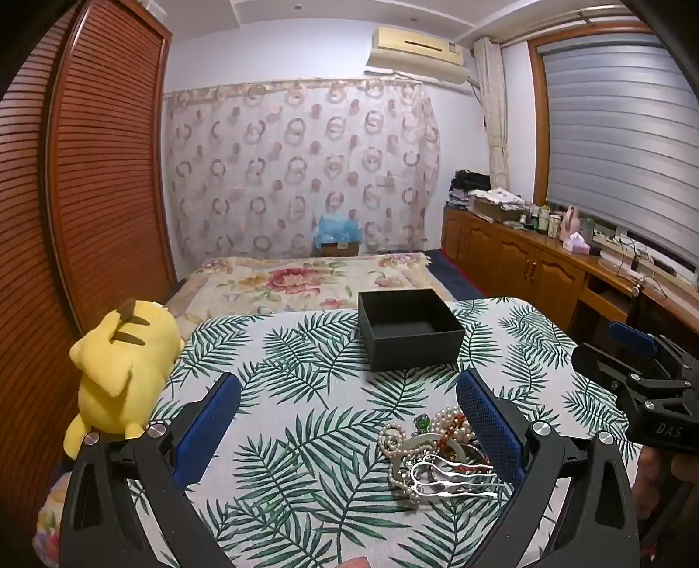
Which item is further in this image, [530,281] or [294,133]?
[294,133]

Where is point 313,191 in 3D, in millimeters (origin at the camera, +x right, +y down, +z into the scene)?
(-286, -860, 2047)

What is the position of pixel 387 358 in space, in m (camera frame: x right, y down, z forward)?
(0.050, 0.079, 0.337)

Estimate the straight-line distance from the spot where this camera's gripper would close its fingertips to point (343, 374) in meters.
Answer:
0.225

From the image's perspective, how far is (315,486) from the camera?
203 mm

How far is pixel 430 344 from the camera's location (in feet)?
1.095

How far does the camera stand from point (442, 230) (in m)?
2.345

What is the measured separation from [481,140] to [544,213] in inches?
40.91

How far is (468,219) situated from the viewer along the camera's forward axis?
6.324 ft

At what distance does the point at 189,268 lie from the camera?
6.871 feet

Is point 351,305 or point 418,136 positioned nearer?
point 351,305

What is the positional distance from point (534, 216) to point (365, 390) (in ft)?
6.369

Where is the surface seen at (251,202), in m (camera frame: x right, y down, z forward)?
(-0.784, -0.764, 1.971)

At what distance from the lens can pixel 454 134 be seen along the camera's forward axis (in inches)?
76.85

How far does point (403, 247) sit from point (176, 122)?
2.280 metres

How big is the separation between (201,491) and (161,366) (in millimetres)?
480

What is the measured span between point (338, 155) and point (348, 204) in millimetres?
425

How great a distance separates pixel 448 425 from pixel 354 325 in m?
0.237

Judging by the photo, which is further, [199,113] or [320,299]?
[199,113]

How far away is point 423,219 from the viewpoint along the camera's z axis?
7.397ft

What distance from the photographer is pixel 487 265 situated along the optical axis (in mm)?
1749

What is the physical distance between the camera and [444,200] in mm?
2234

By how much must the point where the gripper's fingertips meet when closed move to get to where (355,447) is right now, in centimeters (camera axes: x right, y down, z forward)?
(0.7, 11.9, 11.5)

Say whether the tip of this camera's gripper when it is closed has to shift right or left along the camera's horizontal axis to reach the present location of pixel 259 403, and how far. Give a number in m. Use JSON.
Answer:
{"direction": "left", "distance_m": 0.107}

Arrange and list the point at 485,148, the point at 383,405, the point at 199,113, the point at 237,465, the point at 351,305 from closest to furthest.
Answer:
1. the point at 237,465
2. the point at 383,405
3. the point at 351,305
4. the point at 199,113
5. the point at 485,148

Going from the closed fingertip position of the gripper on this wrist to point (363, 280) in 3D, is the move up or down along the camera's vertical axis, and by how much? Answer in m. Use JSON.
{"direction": "up", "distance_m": 0.116}

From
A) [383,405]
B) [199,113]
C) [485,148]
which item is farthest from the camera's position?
[485,148]
